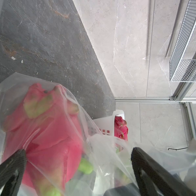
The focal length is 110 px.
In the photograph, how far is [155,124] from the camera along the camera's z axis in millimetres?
906

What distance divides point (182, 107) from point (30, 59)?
3.280 feet

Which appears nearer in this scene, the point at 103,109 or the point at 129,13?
the point at 129,13

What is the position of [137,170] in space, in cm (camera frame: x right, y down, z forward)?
(3.0, 5.5, 9.8)

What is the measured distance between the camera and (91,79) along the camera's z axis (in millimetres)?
442

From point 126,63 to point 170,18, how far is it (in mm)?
240

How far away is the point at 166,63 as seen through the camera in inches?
23.63

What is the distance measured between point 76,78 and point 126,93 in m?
0.655

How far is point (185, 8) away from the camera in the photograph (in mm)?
380

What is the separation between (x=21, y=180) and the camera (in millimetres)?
85

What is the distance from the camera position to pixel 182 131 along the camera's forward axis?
84.2 cm

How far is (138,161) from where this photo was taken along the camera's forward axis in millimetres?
96

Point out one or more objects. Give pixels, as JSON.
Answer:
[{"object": "dragon fruit", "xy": [48, 136]}]

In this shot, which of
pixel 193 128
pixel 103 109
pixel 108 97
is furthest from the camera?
pixel 193 128

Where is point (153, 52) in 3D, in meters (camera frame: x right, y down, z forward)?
(0.242, -0.193, 0.539)

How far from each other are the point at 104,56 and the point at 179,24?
0.287m

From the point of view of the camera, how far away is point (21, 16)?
6.18 inches

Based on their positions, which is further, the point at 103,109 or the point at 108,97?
the point at 108,97
